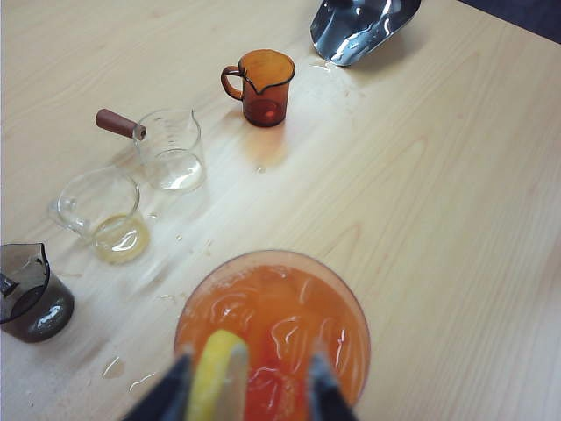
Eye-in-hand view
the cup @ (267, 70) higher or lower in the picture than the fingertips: higher
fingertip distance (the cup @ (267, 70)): 37.9 cm
